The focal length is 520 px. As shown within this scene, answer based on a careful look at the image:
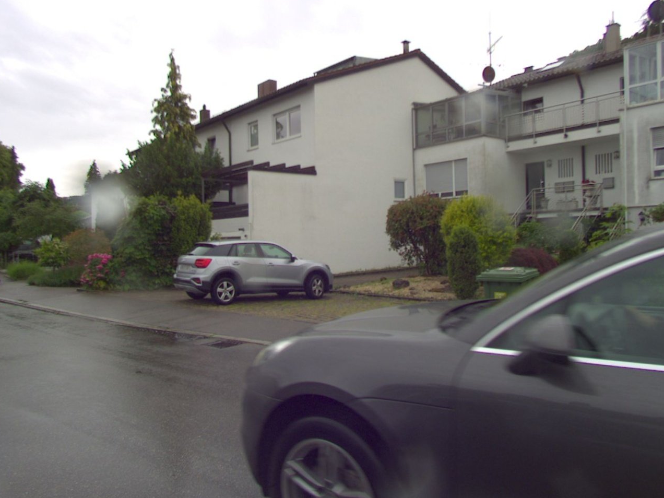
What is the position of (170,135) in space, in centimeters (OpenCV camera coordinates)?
(-742, -504, 2345)

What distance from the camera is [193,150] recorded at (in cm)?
2446

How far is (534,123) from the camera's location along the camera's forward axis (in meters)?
23.1

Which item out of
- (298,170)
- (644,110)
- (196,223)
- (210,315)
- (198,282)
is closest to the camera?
(210,315)

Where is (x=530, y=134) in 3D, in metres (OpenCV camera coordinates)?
(8.68, -4.89, 23.26)

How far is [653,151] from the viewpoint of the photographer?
17.1m

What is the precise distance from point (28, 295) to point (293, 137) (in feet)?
37.6

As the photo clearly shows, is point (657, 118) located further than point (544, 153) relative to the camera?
No

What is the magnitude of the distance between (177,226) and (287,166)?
7.02 meters

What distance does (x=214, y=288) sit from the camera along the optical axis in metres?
11.6

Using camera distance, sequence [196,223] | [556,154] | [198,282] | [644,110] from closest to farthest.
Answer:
[198,282] → [196,223] → [644,110] → [556,154]

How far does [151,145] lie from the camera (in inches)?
923

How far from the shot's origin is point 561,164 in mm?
22291

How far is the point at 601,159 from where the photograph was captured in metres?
21.1

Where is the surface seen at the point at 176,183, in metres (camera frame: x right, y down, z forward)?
(-6.47, -2.64, 21.19)

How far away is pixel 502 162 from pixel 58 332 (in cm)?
1837

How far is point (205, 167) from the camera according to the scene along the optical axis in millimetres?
22269

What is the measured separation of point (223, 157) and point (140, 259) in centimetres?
1159

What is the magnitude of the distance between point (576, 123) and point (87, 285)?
19.3 meters

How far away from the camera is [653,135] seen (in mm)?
17088

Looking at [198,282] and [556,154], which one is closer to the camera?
[198,282]

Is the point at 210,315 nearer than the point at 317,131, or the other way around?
the point at 210,315

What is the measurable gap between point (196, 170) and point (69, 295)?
29.8ft
